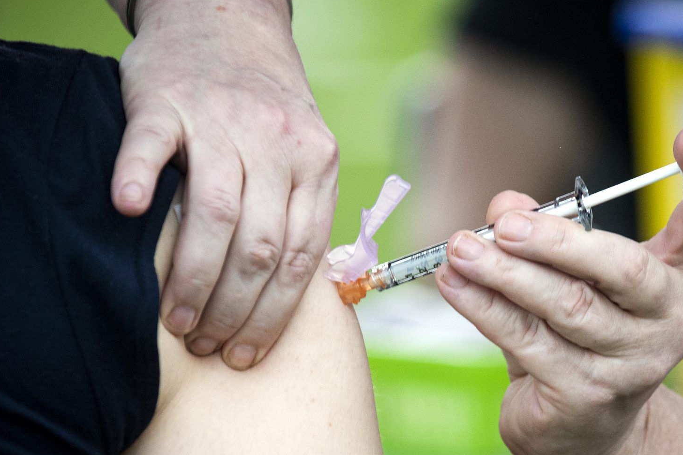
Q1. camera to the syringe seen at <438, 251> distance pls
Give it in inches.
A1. That's 22.9in.

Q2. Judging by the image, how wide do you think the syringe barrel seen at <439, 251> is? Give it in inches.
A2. About 0.3in across.

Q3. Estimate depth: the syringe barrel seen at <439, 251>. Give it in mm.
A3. Approximately 582mm.

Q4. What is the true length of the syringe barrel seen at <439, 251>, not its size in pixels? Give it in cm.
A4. Estimated 8.0cm.

